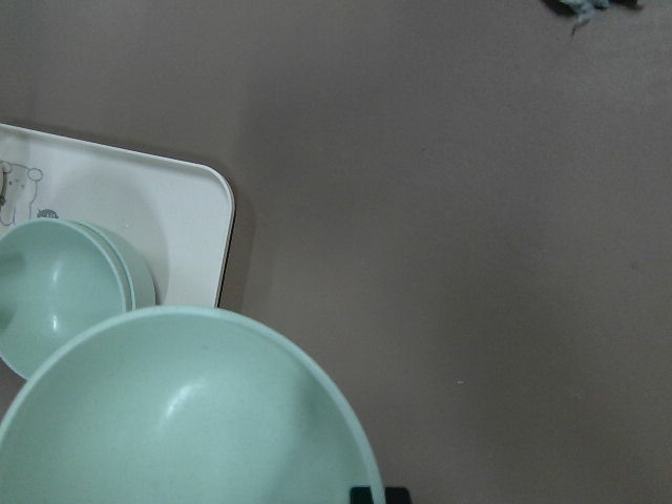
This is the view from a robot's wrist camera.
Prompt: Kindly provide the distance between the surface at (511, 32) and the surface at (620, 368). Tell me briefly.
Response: ~0.236 metres

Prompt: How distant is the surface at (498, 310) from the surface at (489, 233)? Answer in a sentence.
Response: They're about 0.054 metres apart.

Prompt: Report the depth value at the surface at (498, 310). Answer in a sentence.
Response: The camera is 0.339 metres from the surface at (498, 310).

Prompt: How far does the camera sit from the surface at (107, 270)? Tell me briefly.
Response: Roughly 0.434 metres from the viewpoint.

